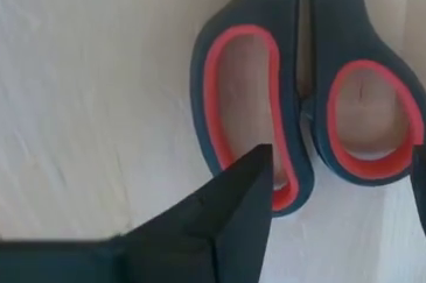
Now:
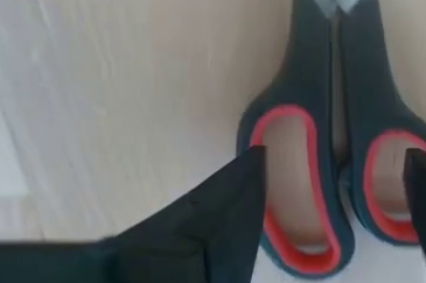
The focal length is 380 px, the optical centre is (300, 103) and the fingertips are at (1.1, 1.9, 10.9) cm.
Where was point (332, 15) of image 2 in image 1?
out of view
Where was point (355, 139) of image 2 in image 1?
[320, 67]
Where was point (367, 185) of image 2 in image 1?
[330, 121]
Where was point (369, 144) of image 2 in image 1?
[335, 75]
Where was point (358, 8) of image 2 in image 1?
out of view
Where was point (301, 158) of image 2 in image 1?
[261, 85]
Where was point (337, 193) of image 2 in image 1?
[298, 128]
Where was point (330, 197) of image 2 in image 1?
[292, 133]
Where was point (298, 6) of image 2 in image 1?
out of view
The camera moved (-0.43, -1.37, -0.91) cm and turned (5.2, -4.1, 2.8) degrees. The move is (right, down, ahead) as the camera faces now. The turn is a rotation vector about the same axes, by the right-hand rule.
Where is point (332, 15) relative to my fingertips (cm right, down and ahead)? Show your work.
Match in image 1: out of view, so can't triangulate
Depth by eye ≈ 11.2 cm
Right of the camera = (x - centre x) · depth / focal length = (332 - 300) · 11.2 / 380 = 0.9 cm
Down from the camera = (y - centre y) · depth / focal length = (15 - 103) · 11.2 / 380 = -2.6 cm
Offset = (right, down, depth) - fingertips = (0.9, -2.6, 11.2) - (1.1, 1.9, 10.9) = (-0.2, -4.5, 0.3) cm
Would the fingertips close on that exact spot? no
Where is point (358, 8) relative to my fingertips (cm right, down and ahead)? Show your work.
Match in image 1: out of view, so can't triangulate
Depth by eye ≈ 11.0 cm
Right of the camera = (x - centre x) · depth / focal length = (358 - 300) · 11.0 / 380 = 1.7 cm
Down from the camera = (y - centre y) · depth / focal length = (8 - 103) · 11.0 / 380 = -2.8 cm
Offset = (right, down, depth) - fingertips = (1.7, -2.8, 11.0) - (1.1, 1.9, 10.9) = (0.6, -4.7, 0.1) cm
Would the fingertips close on that exact spot? no
